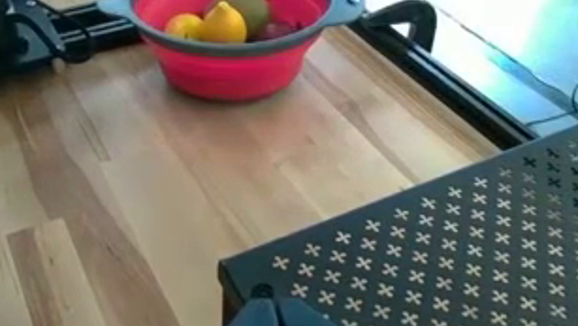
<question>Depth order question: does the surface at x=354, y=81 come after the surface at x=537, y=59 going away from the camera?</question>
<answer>No</answer>
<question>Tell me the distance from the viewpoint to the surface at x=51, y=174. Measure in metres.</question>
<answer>0.501</answer>
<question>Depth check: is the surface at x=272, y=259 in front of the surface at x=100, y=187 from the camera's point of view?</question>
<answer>Yes</answer>
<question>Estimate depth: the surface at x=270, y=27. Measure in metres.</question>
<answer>0.629</answer>
